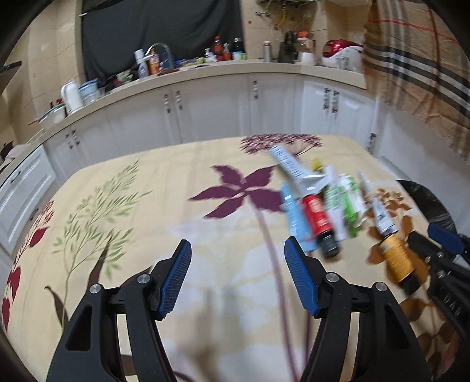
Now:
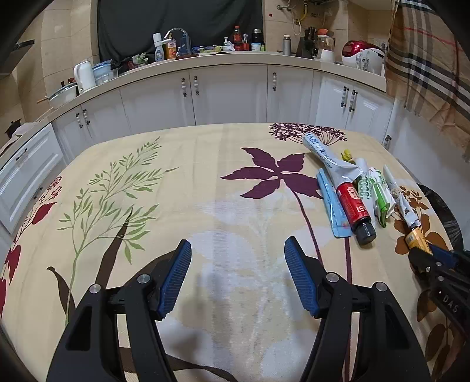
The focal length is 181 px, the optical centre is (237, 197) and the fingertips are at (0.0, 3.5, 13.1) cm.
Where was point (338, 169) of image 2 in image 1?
[302, 181]
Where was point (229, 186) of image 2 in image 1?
[195, 207]
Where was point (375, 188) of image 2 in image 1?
[344, 197]
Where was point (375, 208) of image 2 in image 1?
[342, 218]
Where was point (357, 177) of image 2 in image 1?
[322, 187]
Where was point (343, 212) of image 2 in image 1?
[305, 226]
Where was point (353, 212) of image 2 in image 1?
[314, 226]
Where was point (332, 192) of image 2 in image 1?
[295, 206]
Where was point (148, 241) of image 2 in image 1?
[124, 262]
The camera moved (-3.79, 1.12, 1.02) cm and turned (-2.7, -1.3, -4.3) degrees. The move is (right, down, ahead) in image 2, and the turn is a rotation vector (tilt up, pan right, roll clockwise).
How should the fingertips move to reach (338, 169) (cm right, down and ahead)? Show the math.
In image 1: (302, 181)
Lens distortion: too large to triangulate
Depth by eye ≈ 19.5 cm
Right of the camera ≈ 12.5 cm
Down from the camera ≈ -3.4 cm
Offset = (right, down, depth) - fingertips = (12.5, -3.4, 19.5) - (0.0, 3.5, 13.1) = (12.5, -6.9, 6.4) cm
If I closed now, would that point be between the fingertips? no
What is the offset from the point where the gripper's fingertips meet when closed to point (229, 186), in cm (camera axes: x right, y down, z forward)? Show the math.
In image 1: (195, 207)
Lens distortion: small
Corrected for the turn = (195, 207) rotated by (2.7, 1.3, 4.3) degrees = (199, 195)
Shift in x = 199 - 229 = -30 px
Pixels from centre = 199 - 237 = -38 px
Depth = (focal length * move right - pixels from centre * move ahead) / shift = (181 * (-3.79) - (-38) * 1.02) / (-30) = (-685.99 - (-38.76)) / (-30) = -647.23 / (-30) = 21.6 cm
Right of the camera = (x - centre x) * depth / focal length = (229 - 237) * 21.6 / 181 = -1.0 cm
Down from the camera = (y - centre y) * depth / focal length = (186 - 197) * 21.6 / 181 = -1.3 cm
Offset = (right, down, depth) - fingertips = (-1.0, -1.3, 21.6) - (0.0, 3.5, 13.1) = (-1.0, -4.8, 8.5) cm
If I closed now, would that point be between the fingertips? no
